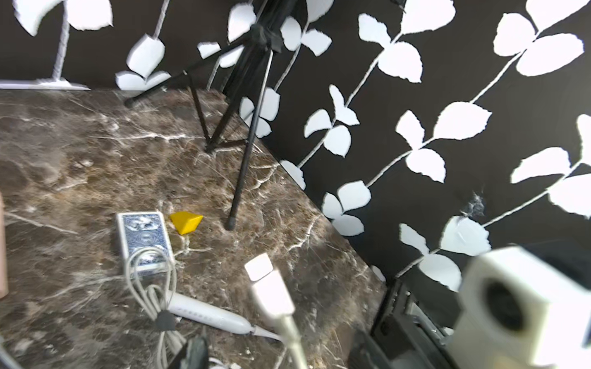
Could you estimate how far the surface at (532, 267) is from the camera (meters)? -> 0.116 m
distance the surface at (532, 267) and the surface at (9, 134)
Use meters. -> 0.588 m
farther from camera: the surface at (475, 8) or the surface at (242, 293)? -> the surface at (475, 8)
